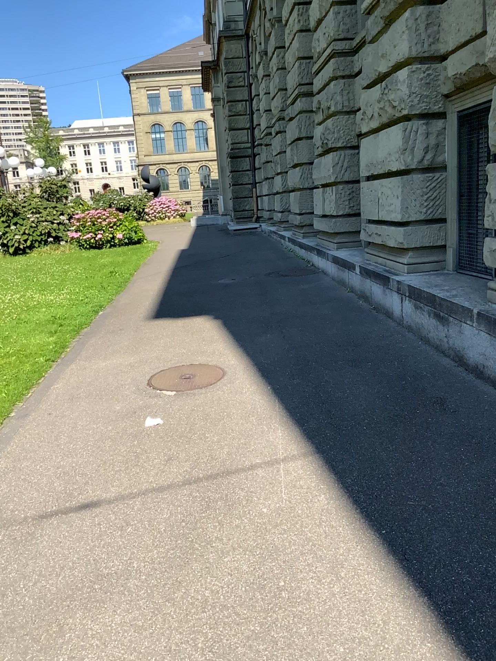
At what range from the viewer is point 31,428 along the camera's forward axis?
156 inches

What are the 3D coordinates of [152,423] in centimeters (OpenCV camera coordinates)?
(-66, 70, 382)

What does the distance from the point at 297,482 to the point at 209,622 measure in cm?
101

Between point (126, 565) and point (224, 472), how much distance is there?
0.84 metres

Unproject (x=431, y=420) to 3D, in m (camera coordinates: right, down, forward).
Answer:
(1.14, 0.60, 3.39)

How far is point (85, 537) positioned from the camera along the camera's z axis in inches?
101

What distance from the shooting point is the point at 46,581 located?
7.53 ft

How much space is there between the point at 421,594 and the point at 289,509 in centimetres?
78

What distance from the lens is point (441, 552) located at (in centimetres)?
221

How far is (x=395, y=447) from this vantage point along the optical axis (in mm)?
3121

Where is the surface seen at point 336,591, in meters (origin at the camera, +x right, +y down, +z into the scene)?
(0.34, 1.02, 2.08)

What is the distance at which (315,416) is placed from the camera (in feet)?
12.1

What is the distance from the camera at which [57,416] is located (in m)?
4.12

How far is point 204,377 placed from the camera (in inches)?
184

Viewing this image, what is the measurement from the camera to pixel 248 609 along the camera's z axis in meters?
2.04

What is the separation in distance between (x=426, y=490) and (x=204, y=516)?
108cm

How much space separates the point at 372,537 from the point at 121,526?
1176 mm

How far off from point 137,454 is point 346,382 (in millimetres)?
1695
